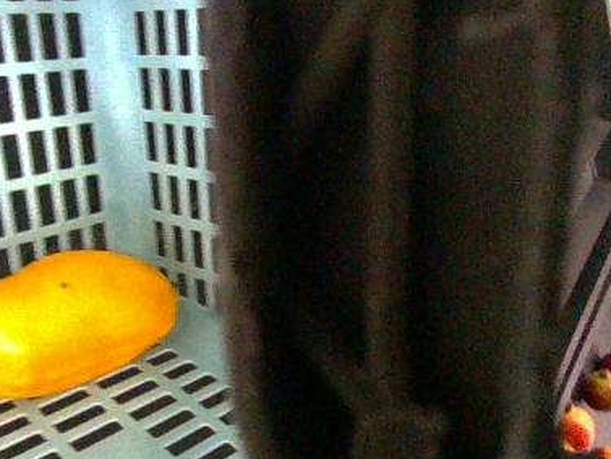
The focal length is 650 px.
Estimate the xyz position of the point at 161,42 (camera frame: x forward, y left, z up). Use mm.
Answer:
(296, 66, 85)

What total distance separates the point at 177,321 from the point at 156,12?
0.150 m

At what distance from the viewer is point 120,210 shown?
1.104 feet

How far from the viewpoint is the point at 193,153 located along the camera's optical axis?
299 mm

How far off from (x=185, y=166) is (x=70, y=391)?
118 mm

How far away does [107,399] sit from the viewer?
28.9 cm

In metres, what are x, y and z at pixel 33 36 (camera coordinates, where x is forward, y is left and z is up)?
(0.296, 0.126, 0.089)

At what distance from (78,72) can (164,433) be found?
17.7cm

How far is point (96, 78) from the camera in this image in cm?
31.8

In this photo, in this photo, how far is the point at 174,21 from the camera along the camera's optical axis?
0.942ft

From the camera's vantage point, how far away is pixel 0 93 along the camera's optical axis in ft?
0.955

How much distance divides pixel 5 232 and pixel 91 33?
10.5 centimetres

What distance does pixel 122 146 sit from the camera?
12.86 inches

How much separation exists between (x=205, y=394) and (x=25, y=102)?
0.160m

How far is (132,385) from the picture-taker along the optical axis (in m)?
0.299

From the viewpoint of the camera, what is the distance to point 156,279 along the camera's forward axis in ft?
1.043

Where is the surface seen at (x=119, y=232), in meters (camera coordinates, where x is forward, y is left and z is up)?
(0.339, 0.099, -0.002)
